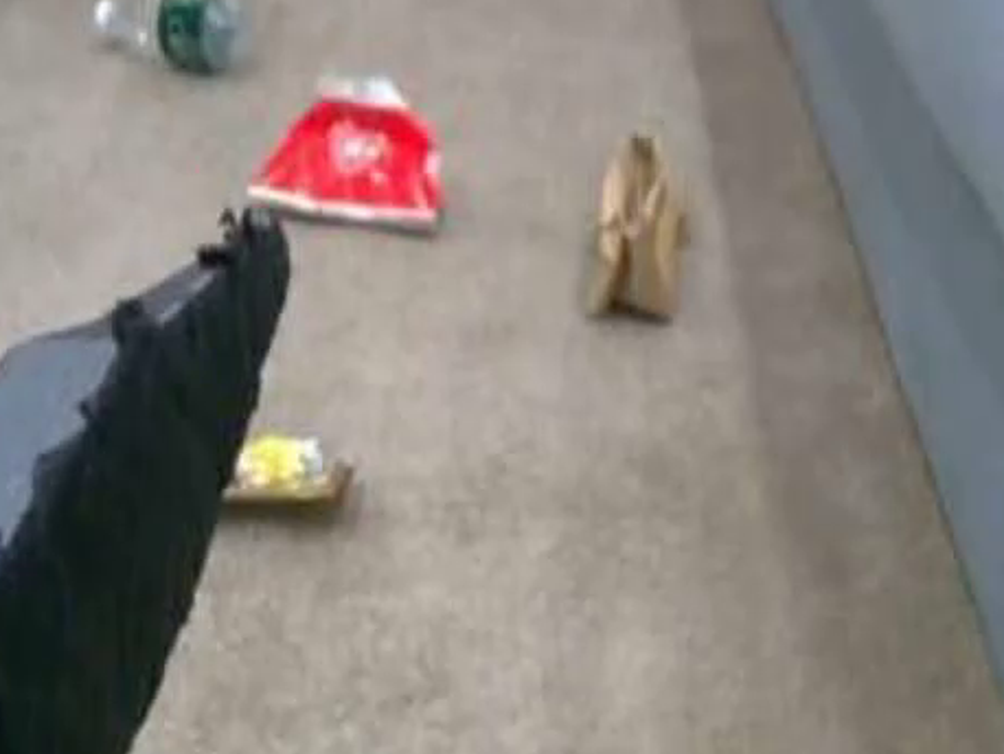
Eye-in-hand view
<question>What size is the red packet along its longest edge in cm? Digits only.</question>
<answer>14.5</answer>
